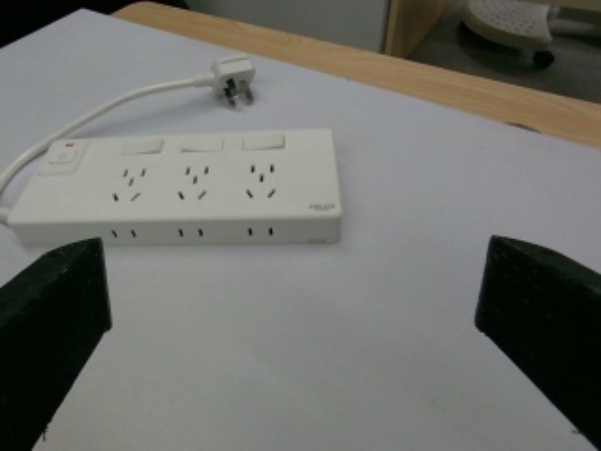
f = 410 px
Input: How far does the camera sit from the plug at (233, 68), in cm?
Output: 34.7 cm
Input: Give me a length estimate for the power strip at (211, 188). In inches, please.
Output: 8.4 in
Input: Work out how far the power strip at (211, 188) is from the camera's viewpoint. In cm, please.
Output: 26.2 cm
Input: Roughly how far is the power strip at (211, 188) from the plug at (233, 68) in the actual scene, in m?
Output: 0.139 m
